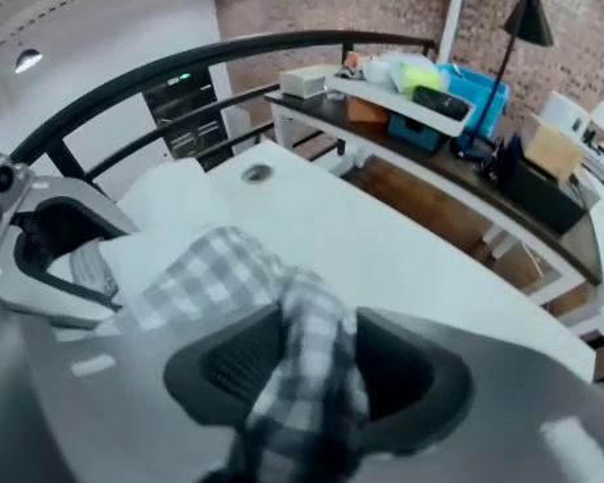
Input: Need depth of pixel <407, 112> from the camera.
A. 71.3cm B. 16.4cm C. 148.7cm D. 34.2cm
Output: D
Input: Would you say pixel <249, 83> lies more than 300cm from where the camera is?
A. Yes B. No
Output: A
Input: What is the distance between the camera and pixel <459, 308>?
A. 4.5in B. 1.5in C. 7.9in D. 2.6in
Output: C
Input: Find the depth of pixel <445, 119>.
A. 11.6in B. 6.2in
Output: A
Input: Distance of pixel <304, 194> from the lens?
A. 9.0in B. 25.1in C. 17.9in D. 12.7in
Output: D
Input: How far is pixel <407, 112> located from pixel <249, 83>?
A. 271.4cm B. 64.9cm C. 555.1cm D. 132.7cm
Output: C
